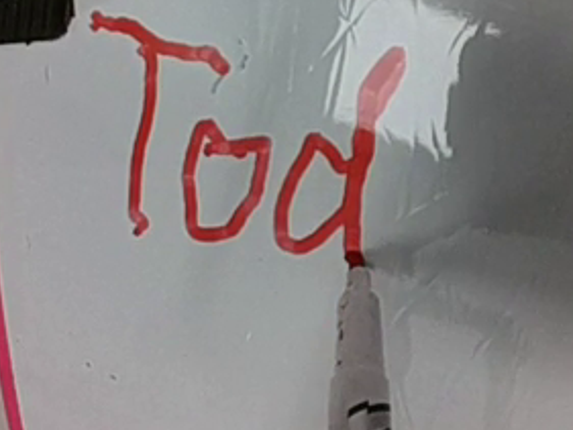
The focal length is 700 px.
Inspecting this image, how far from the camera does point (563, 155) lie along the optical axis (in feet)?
0.393

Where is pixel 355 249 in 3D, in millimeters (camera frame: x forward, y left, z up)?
(145, -14, -7)

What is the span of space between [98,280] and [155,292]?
0.018 metres

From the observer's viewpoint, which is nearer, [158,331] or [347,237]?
[347,237]

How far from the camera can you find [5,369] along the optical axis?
216mm

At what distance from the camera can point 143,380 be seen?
19.0 centimetres

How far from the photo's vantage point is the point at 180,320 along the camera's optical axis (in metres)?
0.174

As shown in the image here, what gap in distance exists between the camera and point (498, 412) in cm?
15.0

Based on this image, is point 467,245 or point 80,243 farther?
point 80,243

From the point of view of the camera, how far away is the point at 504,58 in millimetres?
117

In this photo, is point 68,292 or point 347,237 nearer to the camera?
point 347,237

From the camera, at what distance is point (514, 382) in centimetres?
14.5

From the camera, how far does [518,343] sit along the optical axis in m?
0.140

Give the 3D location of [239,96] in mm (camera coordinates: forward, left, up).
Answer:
(141, 10, 24)

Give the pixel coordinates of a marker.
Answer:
(355, 394)

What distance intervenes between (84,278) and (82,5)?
0.238 feet

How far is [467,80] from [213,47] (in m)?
0.052

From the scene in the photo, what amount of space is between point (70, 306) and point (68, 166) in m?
0.044
